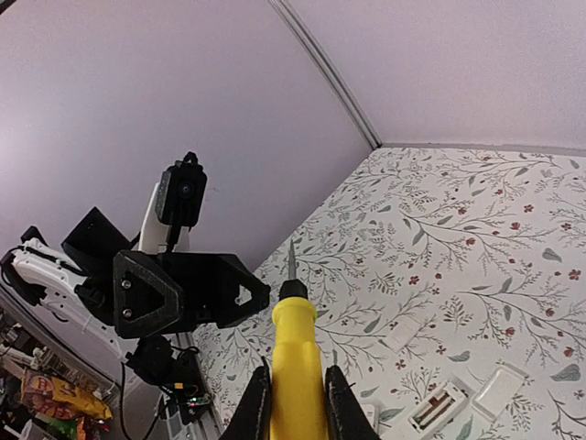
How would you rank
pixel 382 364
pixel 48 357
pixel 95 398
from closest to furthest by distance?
pixel 382 364
pixel 95 398
pixel 48 357

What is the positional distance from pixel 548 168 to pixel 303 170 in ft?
1.928

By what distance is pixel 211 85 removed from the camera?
0.677m

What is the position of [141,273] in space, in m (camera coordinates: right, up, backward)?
(-0.105, -0.038, -0.195)

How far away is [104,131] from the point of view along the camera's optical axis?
586 mm

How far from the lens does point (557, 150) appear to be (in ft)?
1.326

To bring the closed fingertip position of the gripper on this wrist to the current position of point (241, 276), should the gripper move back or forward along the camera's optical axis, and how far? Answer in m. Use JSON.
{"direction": "forward", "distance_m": 0.152}

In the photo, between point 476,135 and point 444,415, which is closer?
point 444,415

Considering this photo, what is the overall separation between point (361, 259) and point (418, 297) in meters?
0.154

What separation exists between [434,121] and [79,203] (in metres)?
0.828

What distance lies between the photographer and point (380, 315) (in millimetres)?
429

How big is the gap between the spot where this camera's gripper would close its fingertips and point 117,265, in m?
0.173

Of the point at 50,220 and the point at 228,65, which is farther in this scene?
the point at 228,65

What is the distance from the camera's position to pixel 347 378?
1.248ft

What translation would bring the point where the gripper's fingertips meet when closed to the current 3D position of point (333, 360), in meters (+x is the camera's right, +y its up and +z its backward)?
(0.055, -0.152, -0.324)

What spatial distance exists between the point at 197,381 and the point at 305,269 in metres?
0.318

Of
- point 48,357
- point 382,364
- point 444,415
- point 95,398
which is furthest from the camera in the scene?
point 48,357

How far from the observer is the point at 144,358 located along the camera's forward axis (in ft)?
1.540

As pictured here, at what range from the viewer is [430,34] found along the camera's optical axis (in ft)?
1.575

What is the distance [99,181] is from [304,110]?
540 mm

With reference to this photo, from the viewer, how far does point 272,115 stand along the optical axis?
0.760 m

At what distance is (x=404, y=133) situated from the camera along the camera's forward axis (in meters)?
0.768

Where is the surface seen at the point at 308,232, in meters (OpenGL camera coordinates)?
(0.032, -0.033, -0.735)

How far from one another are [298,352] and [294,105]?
76.2 cm

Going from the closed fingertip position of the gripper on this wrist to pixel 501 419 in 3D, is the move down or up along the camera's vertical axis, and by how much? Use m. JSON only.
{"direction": "down", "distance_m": 0.148}

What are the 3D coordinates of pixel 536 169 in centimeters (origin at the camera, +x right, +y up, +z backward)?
(41.0, 8.4, -41.7)

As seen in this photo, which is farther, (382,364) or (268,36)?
(268,36)
